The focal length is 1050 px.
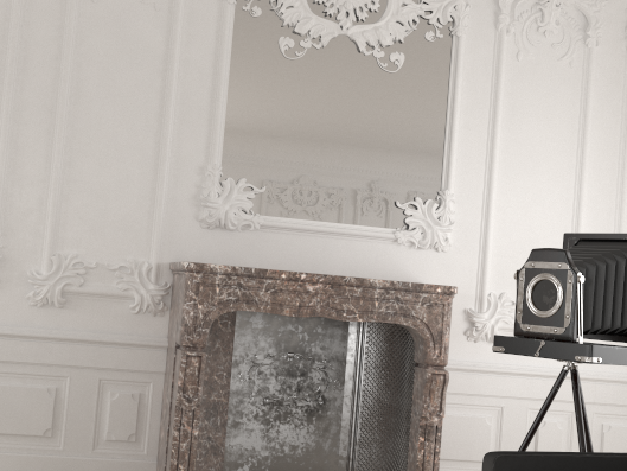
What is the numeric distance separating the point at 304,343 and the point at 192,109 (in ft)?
4.95

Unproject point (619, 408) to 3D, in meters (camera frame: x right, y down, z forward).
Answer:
(1.86, 1.06, 6.58)

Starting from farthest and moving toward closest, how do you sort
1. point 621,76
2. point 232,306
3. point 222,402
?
point 621,76, point 222,402, point 232,306

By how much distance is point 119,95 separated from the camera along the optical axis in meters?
5.81

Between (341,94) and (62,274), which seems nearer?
(62,274)

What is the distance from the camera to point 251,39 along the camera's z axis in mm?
6037

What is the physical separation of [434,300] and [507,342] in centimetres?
106

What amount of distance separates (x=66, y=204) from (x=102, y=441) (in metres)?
1.33

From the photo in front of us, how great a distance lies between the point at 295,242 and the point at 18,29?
1.96 metres

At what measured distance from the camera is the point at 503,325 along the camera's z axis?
20.9 ft

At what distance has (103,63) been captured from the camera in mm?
5792

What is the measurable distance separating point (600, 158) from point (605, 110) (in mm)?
297

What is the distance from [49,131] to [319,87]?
1.58 meters

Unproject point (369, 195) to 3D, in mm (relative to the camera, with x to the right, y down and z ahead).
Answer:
(323, -237, 6198)

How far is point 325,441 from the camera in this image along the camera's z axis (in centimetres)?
618

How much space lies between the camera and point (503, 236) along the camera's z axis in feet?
21.1

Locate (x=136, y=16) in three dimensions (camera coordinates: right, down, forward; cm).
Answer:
(-100, -124, 585)

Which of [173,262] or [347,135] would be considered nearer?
[173,262]

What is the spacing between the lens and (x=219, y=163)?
5.95 metres

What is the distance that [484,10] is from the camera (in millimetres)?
6442

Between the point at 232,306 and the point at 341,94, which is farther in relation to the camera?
the point at 341,94

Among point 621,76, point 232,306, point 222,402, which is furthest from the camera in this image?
point 621,76

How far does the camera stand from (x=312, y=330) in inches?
243
